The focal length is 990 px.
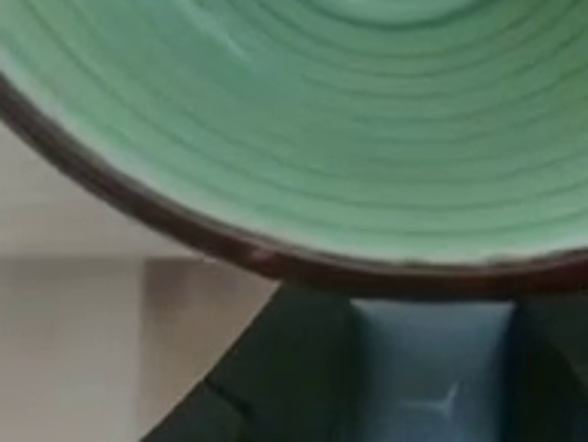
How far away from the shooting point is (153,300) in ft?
0.745

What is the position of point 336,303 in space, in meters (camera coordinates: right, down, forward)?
(0.004, 0.007, 0.092)

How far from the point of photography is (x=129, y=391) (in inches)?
8.92

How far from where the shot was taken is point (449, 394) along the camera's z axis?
0.302ft

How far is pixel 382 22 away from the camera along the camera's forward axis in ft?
0.363

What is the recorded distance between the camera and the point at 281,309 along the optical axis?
3.62 inches

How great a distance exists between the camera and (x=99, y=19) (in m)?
0.083

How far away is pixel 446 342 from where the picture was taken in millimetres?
90

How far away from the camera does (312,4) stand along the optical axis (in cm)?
11.0

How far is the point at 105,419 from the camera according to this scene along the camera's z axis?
0.227 m

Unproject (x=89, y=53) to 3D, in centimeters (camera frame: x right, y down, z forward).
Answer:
(-1.6, -1.3, 7.8)
